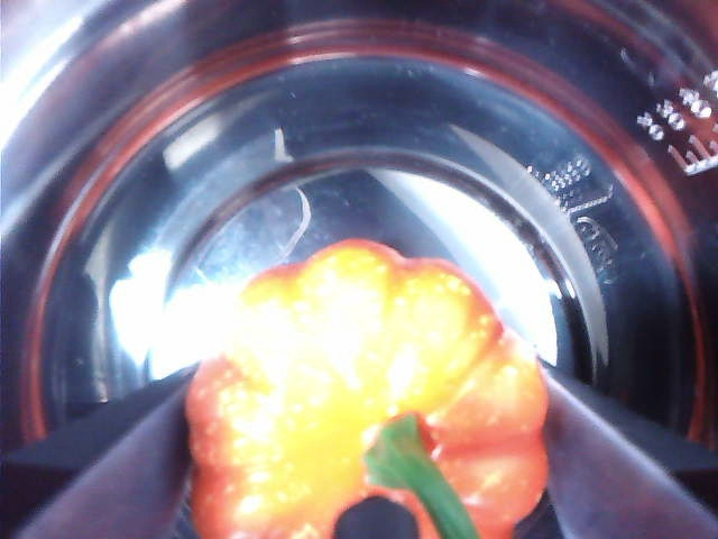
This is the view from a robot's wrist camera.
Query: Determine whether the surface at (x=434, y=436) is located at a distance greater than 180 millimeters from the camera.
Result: no
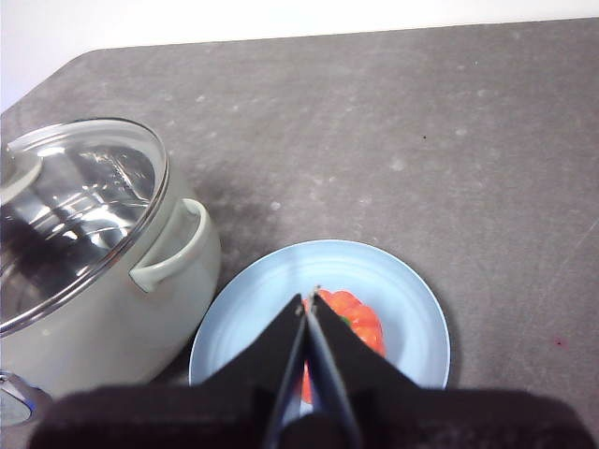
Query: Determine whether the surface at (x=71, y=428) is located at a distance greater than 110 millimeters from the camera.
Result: no
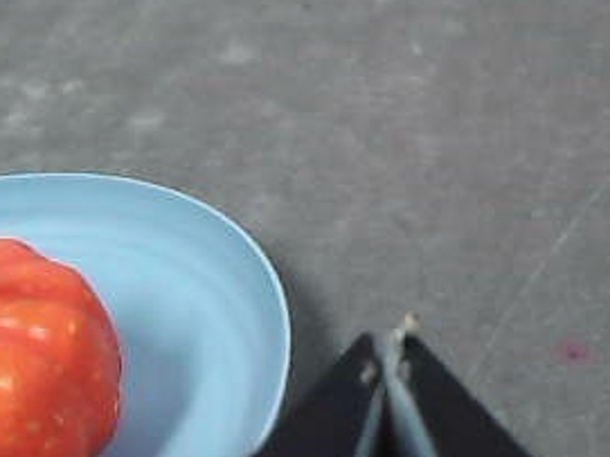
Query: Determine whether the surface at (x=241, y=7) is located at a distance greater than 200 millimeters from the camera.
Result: yes
